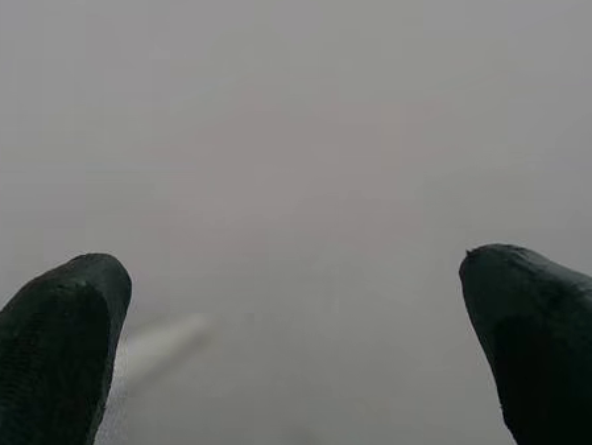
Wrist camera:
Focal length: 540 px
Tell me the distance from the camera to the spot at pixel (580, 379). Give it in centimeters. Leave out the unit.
7.0

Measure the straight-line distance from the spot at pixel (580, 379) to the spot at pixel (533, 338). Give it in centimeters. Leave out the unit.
1.0

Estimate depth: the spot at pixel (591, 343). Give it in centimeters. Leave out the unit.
6.9

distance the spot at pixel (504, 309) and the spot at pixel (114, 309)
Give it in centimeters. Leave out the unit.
6.4

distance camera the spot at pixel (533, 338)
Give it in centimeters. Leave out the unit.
7.9

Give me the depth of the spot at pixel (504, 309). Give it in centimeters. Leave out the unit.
8.9

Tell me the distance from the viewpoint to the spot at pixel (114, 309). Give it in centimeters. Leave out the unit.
9.0

